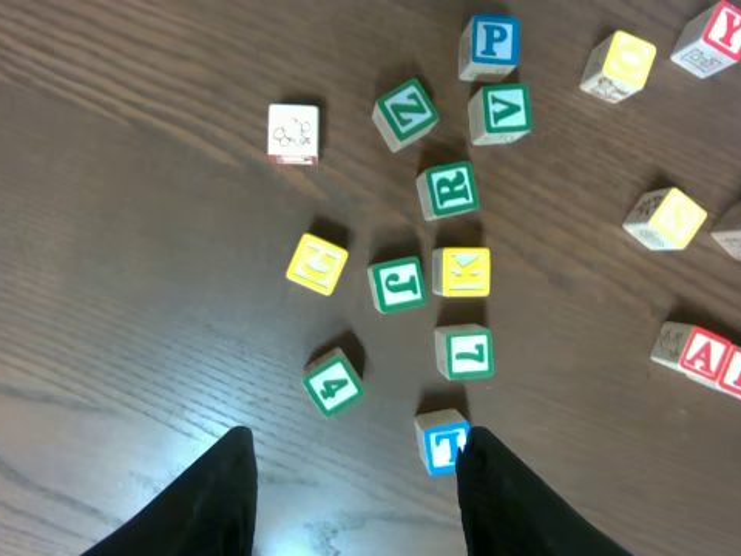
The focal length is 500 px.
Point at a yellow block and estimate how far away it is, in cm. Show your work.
Location: (317, 263)
Opposite edges: (307, 288), (326, 242)
Apparent size = √((326 − 307)² + (288 − 242)²) = 50 px
Real size ≈ 3.0 cm
Depth = focal length × real size / apparent size = 500 × 3.0 / 50 = 30.0 cm
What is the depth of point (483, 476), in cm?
8.0
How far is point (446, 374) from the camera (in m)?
0.319
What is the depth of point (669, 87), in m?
0.350
